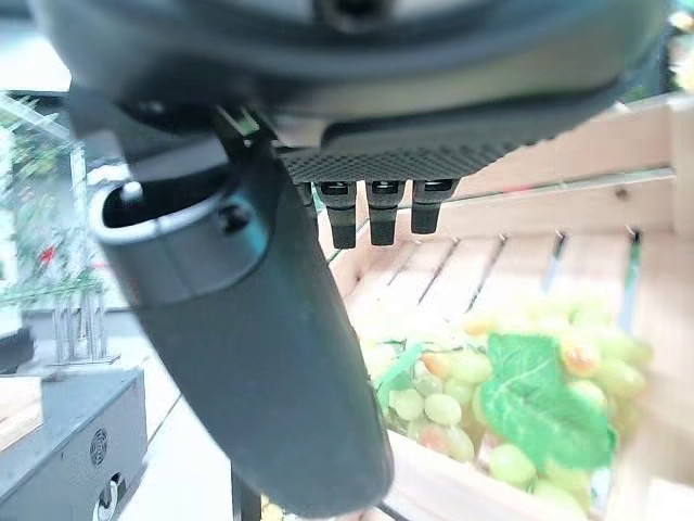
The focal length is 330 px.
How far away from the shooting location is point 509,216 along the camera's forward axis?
0.40 m

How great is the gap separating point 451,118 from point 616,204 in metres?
0.36

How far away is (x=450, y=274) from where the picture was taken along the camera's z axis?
1.371 ft

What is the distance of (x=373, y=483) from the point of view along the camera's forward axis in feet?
0.31

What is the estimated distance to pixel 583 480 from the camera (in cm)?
17.2

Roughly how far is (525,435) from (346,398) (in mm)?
175

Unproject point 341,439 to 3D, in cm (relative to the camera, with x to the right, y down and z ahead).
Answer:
(-0.1, 4.4, 8.3)

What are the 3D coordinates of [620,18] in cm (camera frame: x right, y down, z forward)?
(3.7, -3.4, 4.3)

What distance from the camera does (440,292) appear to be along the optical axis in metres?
0.40

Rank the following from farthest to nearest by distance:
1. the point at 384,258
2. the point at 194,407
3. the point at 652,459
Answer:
the point at 384,258 > the point at 652,459 > the point at 194,407

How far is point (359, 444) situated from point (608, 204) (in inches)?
14.42

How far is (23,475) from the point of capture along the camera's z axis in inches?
29.29

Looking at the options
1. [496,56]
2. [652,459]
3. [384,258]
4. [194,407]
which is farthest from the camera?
[384,258]

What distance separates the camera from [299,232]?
6.8 centimetres

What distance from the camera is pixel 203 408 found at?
0.239ft

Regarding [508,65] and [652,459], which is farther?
[652,459]

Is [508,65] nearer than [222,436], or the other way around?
[508,65]

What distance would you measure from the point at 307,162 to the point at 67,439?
1.21 metres

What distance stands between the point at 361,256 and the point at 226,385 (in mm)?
476

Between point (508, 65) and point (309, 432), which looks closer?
point (508, 65)

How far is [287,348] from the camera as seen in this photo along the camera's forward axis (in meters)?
0.07

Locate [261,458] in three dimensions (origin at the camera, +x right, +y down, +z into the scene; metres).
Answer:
(-0.021, 0.047, 0.080)

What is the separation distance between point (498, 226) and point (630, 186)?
0.14 meters
